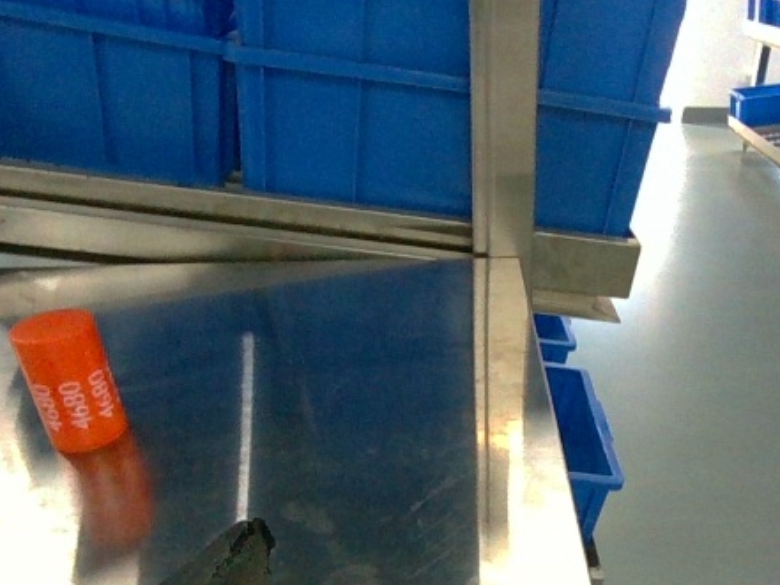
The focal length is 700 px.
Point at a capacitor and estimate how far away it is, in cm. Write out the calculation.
Location: (69, 382)
Edge pixels: (46, 312), (96, 450)
Apparent size = sqrt((96 - 46)^2 + (450 - 312)^2) = 147 px
Actual size ≈ 9.4 cm
Depth = focal length * actual size / apparent size = 700 * 9.4 / 147 = 44.8 cm
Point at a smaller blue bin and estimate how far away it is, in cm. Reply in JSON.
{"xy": [581, 439], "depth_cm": 126.0}
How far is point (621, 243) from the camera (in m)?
0.82
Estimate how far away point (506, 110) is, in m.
0.68
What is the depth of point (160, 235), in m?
0.75
